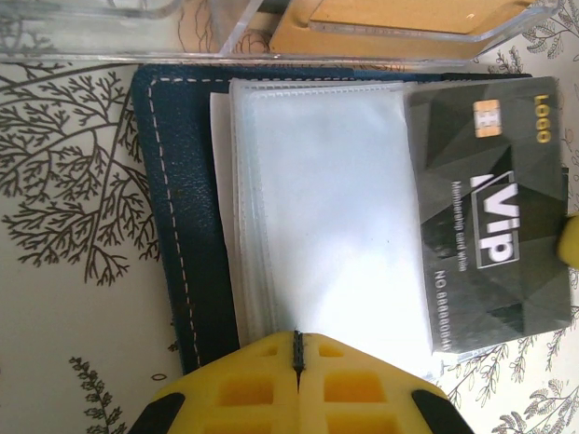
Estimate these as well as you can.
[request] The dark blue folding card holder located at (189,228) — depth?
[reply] 0.082m
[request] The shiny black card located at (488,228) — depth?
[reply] 0.116m
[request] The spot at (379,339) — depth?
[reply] 0.106m
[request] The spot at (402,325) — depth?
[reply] 0.110m
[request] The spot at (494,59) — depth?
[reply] 0.145m
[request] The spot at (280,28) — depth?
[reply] 0.084m
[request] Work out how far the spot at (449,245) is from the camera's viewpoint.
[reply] 0.113m
